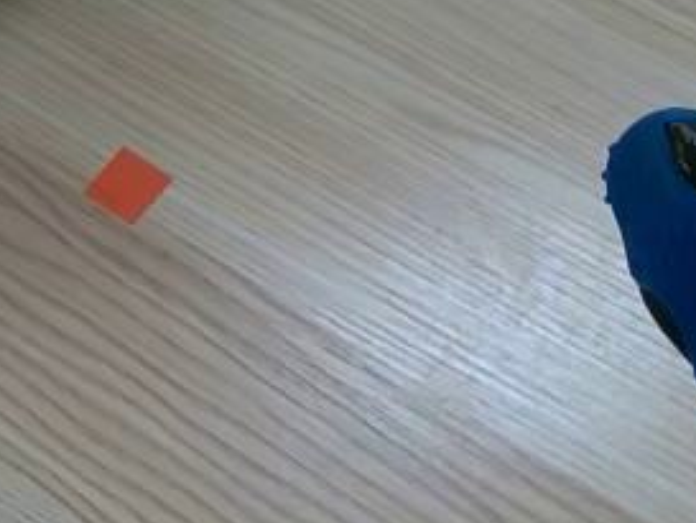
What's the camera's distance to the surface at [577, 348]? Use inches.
~12.2 inches.
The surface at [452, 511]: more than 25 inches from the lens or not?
No.
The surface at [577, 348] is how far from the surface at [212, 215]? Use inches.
~4.6 inches.
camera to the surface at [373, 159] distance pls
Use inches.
~12.6 inches.
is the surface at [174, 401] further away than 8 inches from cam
Yes.
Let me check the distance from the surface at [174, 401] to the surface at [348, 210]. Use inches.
~3.1 inches.
